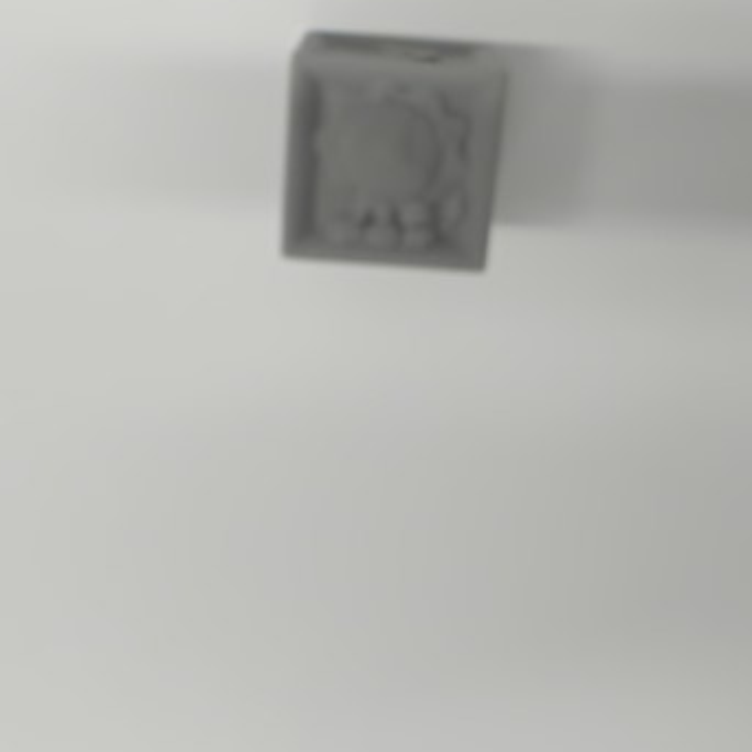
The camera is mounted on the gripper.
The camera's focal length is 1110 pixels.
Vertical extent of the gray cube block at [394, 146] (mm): 54
